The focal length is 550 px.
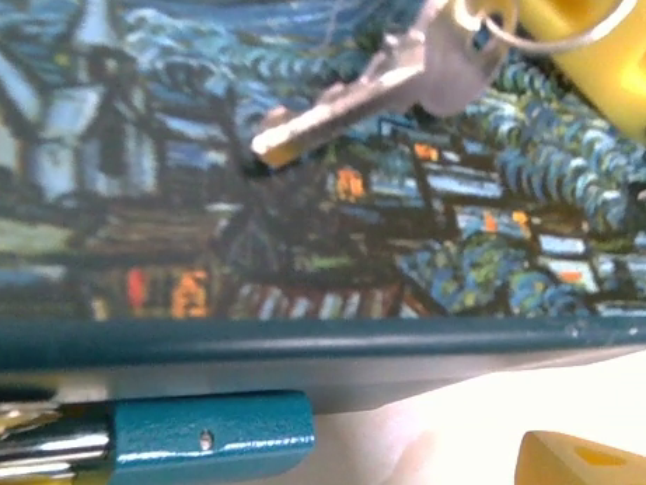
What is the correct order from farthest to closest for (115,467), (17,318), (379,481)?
1. (379,481)
2. (115,467)
3. (17,318)

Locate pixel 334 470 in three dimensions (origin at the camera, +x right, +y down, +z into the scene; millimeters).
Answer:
(2, 48, 115)

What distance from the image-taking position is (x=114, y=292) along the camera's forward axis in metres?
0.042

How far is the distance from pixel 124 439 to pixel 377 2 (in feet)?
0.187

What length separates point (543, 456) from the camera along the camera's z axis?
0.275ft

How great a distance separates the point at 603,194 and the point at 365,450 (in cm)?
7.8

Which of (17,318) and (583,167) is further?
(583,167)

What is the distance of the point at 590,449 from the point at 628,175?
1.65 inches

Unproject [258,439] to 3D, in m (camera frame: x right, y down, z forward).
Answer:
(-0.008, 0.024, 0.066)

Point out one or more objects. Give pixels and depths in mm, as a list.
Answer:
- painted box [301, 264]: 48 mm
- key [372, 87]: 52 mm
- padlock [209, 439]: 64 mm

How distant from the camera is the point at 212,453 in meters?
0.065

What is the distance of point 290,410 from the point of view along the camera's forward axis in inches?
2.70

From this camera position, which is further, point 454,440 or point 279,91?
point 454,440

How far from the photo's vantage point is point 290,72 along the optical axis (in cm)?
5.4

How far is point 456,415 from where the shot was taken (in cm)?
13.2

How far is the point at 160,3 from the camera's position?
0.168 feet

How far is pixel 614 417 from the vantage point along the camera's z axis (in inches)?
6.00
